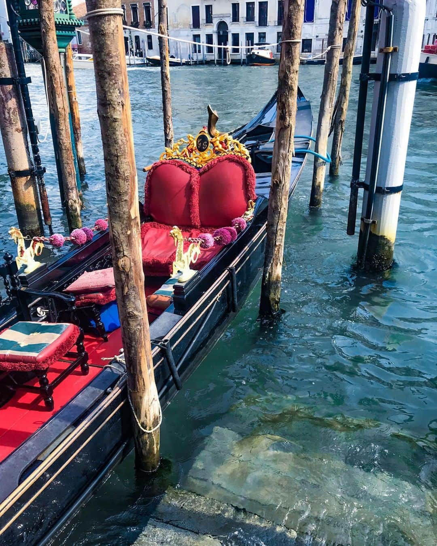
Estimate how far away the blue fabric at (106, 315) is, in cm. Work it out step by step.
Endpoints: (108, 303), (108, 333)
Actual size ≈ 19.8 cm
Apparent size = 333 - 303 = 30 px
Focal length ≈ 490 px
Distance = focal length * actual size / apparent size = 490 * 19.8 / 30 = 323.4 cm
